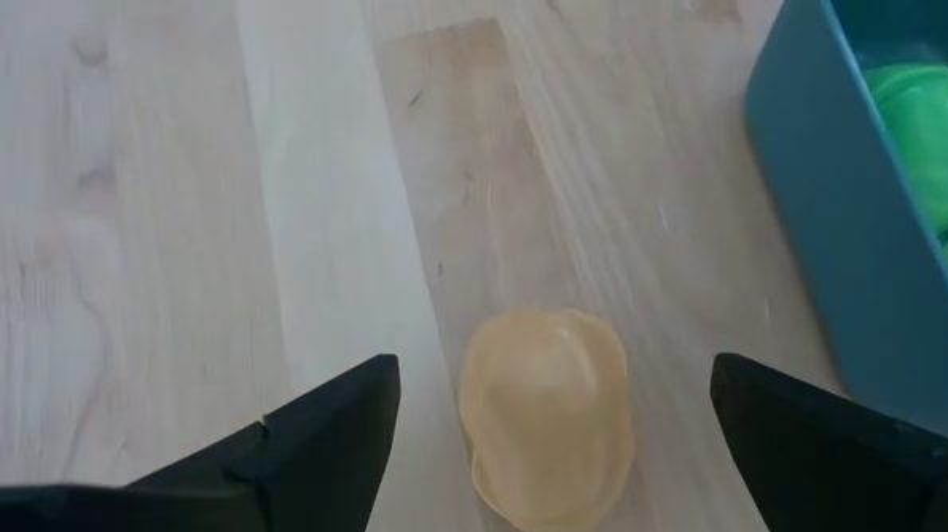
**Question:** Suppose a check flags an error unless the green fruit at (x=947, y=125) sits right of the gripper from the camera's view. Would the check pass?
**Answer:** yes

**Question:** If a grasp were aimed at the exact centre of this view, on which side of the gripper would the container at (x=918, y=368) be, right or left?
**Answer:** right

